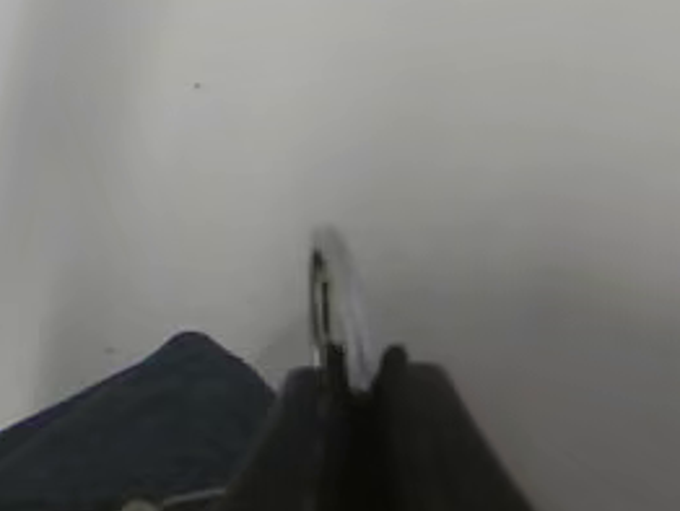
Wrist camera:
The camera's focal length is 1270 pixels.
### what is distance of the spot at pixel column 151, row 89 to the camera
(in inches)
Approx. 12.3 inches.

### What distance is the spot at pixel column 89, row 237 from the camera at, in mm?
Approx. 319 millimetres.

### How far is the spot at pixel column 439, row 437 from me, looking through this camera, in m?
Approx. 0.103 metres.

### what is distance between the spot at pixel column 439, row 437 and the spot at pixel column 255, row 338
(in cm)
Approx. 17.1 centimetres.

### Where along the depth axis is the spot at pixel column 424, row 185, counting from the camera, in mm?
Approx. 246 millimetres.

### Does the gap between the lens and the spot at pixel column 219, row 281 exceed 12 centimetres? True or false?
True.

